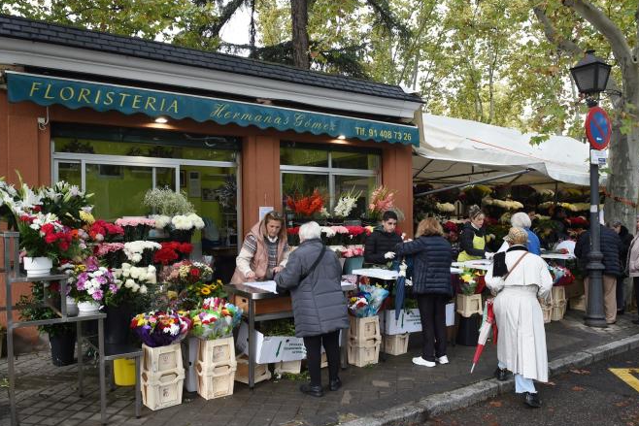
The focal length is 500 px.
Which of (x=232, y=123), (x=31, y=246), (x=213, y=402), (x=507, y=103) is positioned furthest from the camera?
(x=507, y=103)

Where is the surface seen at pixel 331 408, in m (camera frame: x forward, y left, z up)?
(4.52, -0.11, -1.79)

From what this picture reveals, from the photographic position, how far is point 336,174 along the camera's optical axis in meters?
9.34

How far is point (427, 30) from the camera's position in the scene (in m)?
23.9

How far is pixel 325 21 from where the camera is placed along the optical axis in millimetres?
17155

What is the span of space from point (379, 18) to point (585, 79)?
9.38m

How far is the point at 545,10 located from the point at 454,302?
6373 mm

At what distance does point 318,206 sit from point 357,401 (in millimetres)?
3761

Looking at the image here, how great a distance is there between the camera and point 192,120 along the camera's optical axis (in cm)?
755

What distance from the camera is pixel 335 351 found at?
5.01 metres

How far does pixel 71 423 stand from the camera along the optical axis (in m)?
4.19

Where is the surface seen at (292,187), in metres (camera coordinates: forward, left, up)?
(8.73, 0.47, 0.44)

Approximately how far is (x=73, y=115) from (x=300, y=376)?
14.9 feet

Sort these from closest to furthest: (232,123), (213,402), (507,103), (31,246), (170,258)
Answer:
(31,246) → (213,402) → (170,258) → (232,123) → (507,103)

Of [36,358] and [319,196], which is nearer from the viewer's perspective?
[36,358]

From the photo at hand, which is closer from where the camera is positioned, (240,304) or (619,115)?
(240,304)

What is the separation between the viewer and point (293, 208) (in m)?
8.13

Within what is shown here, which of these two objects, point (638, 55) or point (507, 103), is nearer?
point (638, 55)

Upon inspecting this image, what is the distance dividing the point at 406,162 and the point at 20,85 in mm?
6573

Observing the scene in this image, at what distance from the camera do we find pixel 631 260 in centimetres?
833

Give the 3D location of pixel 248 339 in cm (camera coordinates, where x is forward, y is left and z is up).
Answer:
(520, 75, -133)

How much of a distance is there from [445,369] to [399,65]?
23.7 meters

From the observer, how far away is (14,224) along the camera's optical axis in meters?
4.25
